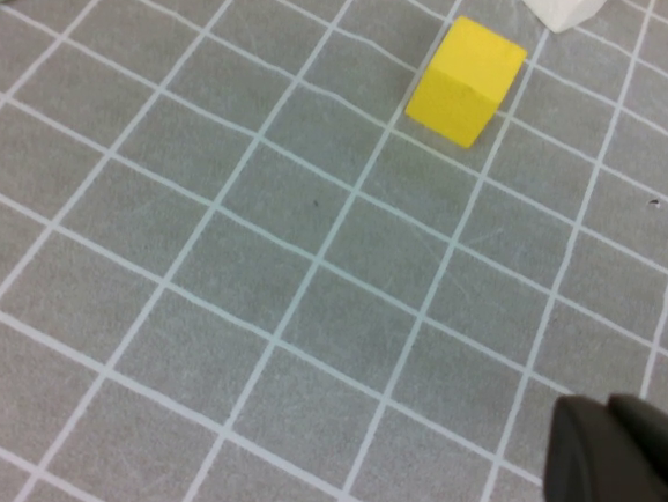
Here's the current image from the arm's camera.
Can you see whether point (69, 349) or point (368, 66) is farther from the camera? Point (368, 66) is further away.
How much distance separates the camera from the yellow cube seen at (466, 80)? Report lengths in centimeters. 30.6 centimeters from the camera.
What's the 3D distance the yellow cube seen at (466, 80) to point (379, 436)? Report lengths in centimeters. roughly 15.5 centimeters
In terms of depth, which comes first from the camera: point (468, 2) or point (394, 326)? Pretty sure it's point (394, 326).
For this image, determine the depth of point (60, 51). Report lengths in centimeters. Close to 30.7 centimeters.
Distance of point (379, 436) from the lens? Report lengths in centimeters. I'd estimate 26.8 centimeters.
Work out how far point (120, 364) is from the camera's viewpoint. Report lengths in centimeters. Around 25.7 centimeters.
From point (468, 2), how far is point (120, 364)? Report lengths in centimeters. Just about 25.9 centimeters.
